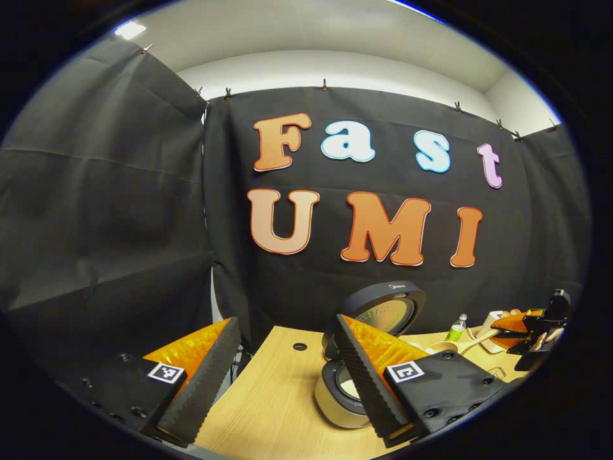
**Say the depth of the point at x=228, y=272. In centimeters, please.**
99.5 centimeters.

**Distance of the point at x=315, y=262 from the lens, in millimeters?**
879 millimeters.

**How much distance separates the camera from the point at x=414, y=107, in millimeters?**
771 millimeters.

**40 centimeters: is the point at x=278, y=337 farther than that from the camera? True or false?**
True.

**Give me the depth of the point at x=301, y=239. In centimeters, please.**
88.2 centimeters.

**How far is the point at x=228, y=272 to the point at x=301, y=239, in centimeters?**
45.0 centimeters.

